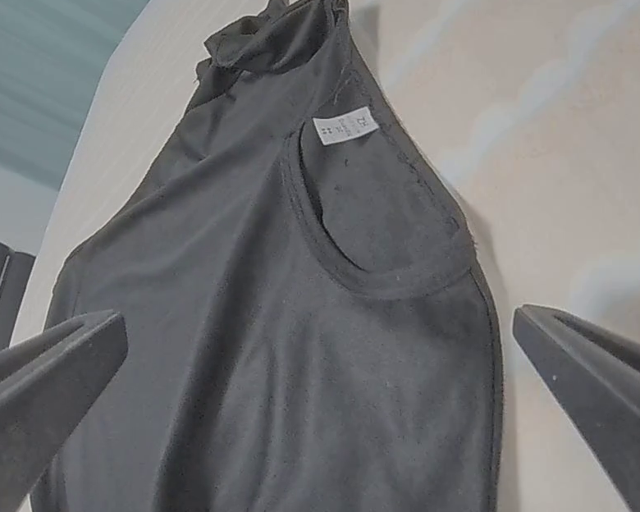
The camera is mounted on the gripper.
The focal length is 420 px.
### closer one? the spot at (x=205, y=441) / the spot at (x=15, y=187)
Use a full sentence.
Of the spot at (x=205, y=441) and the spot at (x=15, y=187), the shallower in depth is the spot at (x=205, y=441).

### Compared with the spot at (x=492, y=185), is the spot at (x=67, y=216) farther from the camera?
Yep

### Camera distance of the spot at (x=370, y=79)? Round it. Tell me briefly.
The depth at the spot at (x=370, y=79) is 9 inches.

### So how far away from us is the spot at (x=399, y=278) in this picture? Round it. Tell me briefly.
The spot at (x=399, y=278) sits 7 inches from the camera.

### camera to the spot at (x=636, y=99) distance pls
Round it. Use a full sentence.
From the lens, the spot at (x=636, y=99) is about 5 inches away.

